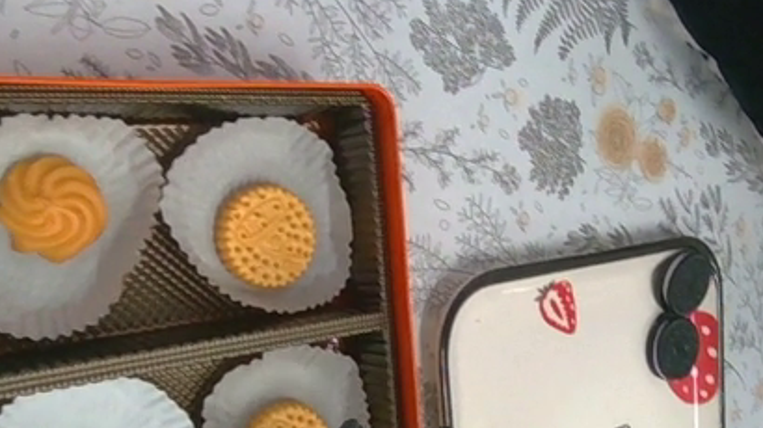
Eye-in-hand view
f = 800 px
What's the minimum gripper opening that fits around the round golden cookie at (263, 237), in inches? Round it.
2 in
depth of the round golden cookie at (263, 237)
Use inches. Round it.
15 in
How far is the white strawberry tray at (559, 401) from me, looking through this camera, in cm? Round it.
52 cm
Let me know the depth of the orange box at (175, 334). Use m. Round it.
0.35 m
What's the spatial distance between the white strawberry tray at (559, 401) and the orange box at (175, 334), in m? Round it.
0.26 m
